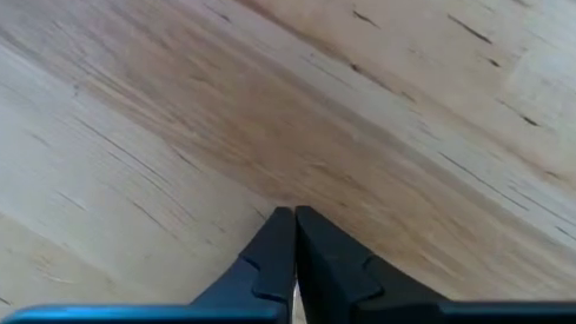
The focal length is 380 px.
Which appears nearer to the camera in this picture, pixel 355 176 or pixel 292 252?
pixel 292 252

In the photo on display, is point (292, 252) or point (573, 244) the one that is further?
point (573, 244)

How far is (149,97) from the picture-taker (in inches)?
4.10

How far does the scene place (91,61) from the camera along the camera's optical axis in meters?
0.102

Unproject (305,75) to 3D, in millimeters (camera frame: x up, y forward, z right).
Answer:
(24, 106, 5)

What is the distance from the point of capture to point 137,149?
106 millimetres

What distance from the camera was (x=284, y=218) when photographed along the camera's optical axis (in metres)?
0.094

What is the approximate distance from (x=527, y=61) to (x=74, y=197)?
13.3 cm

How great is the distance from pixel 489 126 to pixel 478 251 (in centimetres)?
3.6

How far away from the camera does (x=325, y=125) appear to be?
0.107 m

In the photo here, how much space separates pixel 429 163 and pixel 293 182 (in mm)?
38

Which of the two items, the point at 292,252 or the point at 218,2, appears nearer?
the point at 292,252

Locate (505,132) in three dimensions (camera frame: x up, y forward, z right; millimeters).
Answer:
(8, 110, 61)

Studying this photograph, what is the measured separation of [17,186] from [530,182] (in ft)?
0.483

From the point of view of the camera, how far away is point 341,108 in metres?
0.107

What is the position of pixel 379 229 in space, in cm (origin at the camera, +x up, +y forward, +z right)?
(-1.9, 11.1, 2.6)

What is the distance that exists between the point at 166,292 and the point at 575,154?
12.3 cm

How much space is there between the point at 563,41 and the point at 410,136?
49 mm

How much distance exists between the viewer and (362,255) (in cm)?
7.5

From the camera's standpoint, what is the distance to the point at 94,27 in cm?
10.1

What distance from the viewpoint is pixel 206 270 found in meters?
0.110
